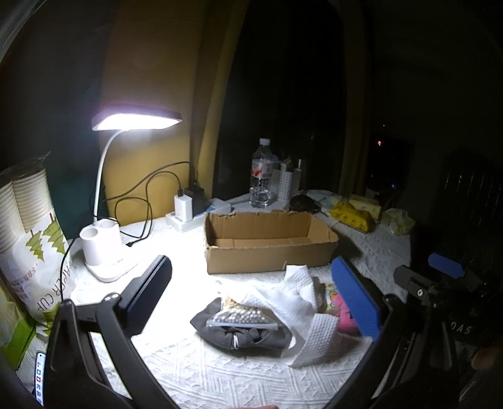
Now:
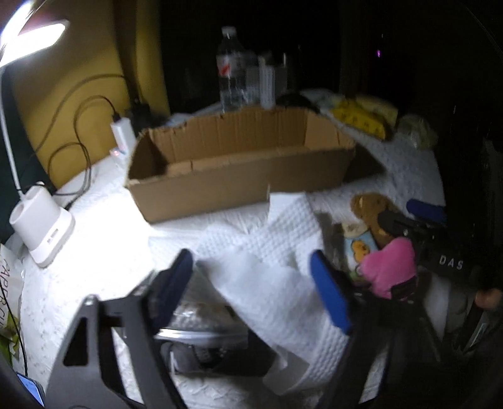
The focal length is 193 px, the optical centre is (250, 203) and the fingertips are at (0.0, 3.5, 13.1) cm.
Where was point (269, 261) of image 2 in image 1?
[287, 294]
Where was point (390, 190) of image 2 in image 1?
[362, 267]
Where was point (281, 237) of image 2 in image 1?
[293, 285]
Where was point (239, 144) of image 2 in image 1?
[265, 233]
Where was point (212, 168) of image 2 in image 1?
[254, 248]
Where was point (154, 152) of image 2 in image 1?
[210, 228]
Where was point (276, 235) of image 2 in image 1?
[290, 283]
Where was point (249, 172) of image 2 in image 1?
[274, 253]
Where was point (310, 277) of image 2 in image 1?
[307, 300]
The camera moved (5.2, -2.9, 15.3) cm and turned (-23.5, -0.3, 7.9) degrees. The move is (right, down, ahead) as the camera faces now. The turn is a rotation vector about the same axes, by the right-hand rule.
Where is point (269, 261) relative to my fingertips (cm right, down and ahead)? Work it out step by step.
In image 1: (287, 294)
Lens distortion: too large to triangulate
Depth ≈ 13.3 cm
Right of the camera ≈ 1.3 cm
Down from the camera ≈ 4.2 cm
Offset = (right, down, depth) - fingertips = (1.3, 4.2, 13.3) - (0.0, 3.5, 13.1) = (1.3, 0.7, 0.2) cm
Would closing now pinch that exact spot? yes
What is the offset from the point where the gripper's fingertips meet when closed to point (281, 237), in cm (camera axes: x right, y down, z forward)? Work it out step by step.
In image 1: (293, 285)
Lens distortion: too large to triangulate
Depth ≈ 14.4 cm
Right of the camera = (x - centre x) × depth / focal length = (281 - 250) × 14.4 / 193 = 2.3 cm
Down from the camera = (y - centre y) × depth / focal length = (237 - 203) × 14.4 / 193 = 2.5 cm
Offset = (right, down, depth) - fingertips = (2.3, 2.5, 14.4) - (0.0, 3.5, 13.1) = (2.3, -1.0, 1.3) cm
Would closing now pinch that exact spot? no
